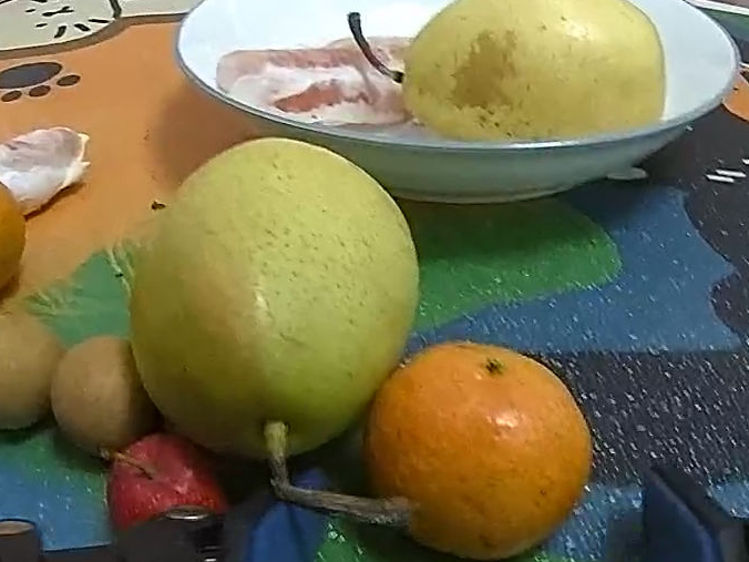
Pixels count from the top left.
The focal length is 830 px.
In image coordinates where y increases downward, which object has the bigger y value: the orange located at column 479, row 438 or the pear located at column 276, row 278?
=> the orange
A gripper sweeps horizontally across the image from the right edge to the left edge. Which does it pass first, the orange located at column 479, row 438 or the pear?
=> the orange
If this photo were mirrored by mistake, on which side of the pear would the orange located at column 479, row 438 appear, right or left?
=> left
